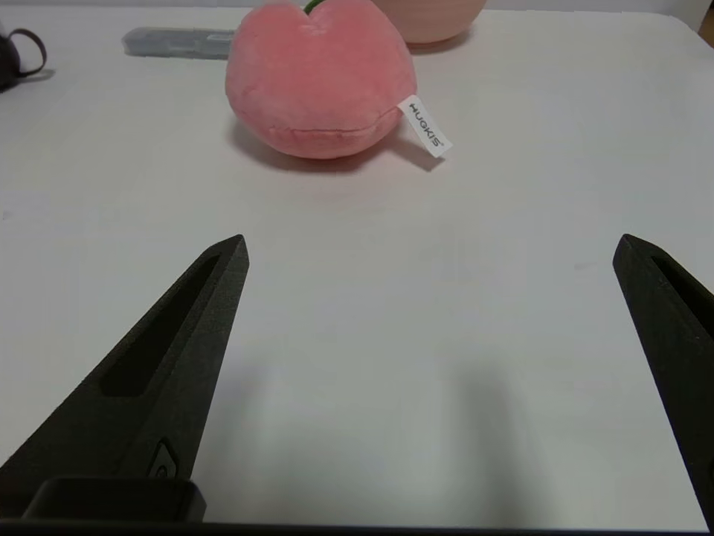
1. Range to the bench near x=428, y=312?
Looks like 23.8 cm.
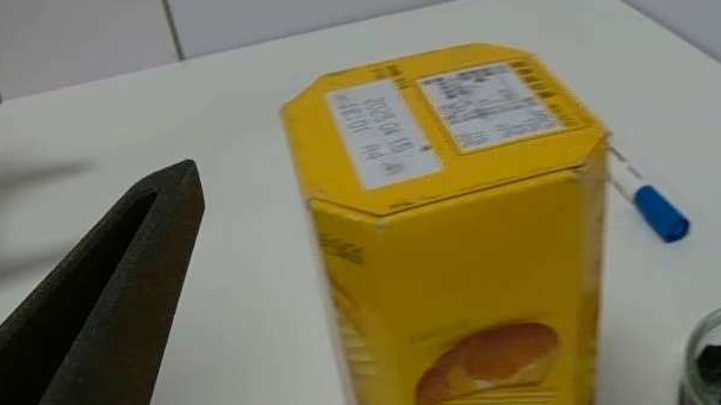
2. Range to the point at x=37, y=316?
Looks like 8.9 cm.
